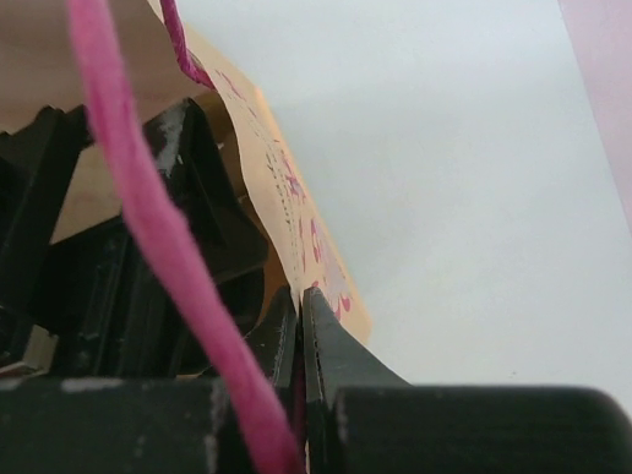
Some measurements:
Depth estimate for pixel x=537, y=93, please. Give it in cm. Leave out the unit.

56.8

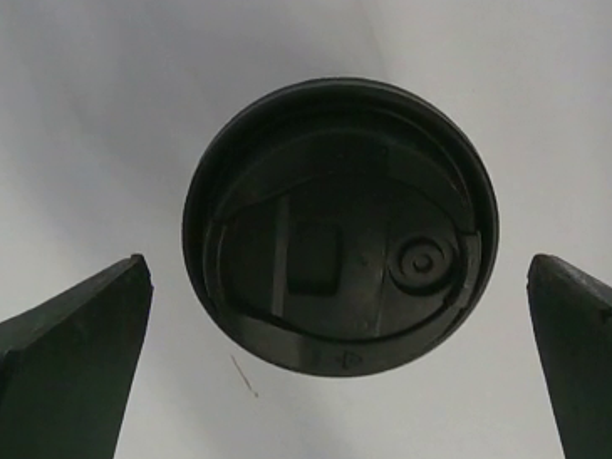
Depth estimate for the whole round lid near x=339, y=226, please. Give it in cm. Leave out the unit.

16.4

